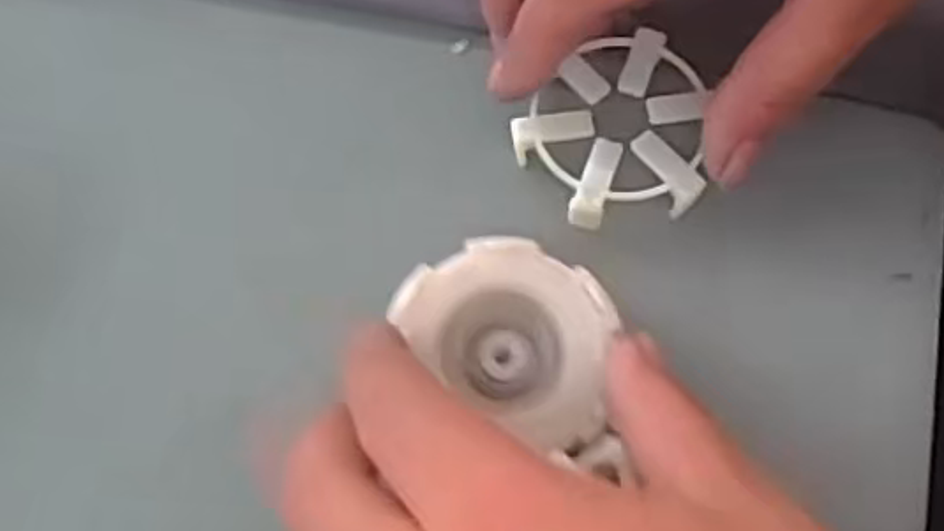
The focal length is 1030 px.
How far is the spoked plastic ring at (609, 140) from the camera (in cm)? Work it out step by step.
Opposite edges: (596, 38), (595, 228)
Actual size ≈ 5.4 cm
Apparent size = √((596 - 595)² + (228 - 38)²) = 190 px
Distance from the camera = focal length × actual size / apparent size = 1030 × 5.4 / 190 = 29.3 cm
